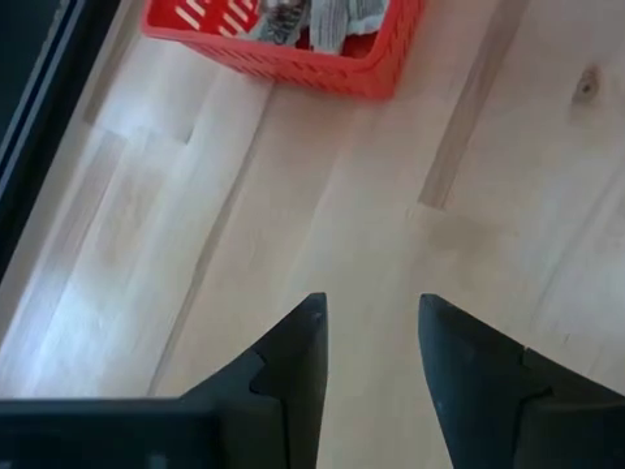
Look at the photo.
From the fingertips, how far forward (along the gripper axis) is the red basket @ (371, 57)? Use mm. Roughly is fine. Return JSON. -> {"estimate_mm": 58}
Relative to the claw's center line in the wrist camera, how far up or down is the red basket @ (371, 57)? Use mm. Roughly is fine. Return JSON. Count up as positive. -> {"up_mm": 64}
